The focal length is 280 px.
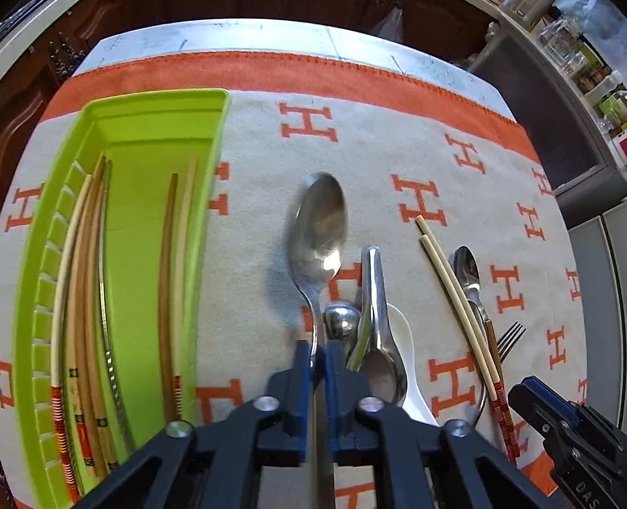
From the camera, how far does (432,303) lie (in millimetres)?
195

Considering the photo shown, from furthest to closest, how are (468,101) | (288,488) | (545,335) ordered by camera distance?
(468,101), (545,335), (288,488)

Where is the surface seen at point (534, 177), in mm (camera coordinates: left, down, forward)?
(-309, -117, 298)

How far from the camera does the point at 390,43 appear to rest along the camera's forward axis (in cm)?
32.7

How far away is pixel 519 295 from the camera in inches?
8.70

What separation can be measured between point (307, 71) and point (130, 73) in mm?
190

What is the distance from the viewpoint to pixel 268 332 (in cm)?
16.4

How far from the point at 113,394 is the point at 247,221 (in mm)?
144

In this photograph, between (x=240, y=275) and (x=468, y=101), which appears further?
(x=468, y=101)

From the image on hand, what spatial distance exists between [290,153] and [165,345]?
0.529ft

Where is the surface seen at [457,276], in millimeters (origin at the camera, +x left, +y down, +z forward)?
(-113, 15, 200)

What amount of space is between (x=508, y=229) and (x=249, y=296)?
10.19 inches

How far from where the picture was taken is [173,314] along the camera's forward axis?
151 mm

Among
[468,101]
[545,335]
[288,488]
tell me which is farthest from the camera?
[468,101]

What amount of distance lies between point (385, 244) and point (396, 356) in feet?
0.274

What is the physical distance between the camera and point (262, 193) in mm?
192

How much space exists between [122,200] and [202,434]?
171 millimetres

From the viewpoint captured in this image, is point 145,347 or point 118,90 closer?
point 145,347

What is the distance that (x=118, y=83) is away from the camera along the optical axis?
0.200 meters

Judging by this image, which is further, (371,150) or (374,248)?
(371,150)

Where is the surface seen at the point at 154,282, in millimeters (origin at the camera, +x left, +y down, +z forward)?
(98, 16, 155)

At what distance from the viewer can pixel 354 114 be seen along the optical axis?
239 mm

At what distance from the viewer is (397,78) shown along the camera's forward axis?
10.99 inches
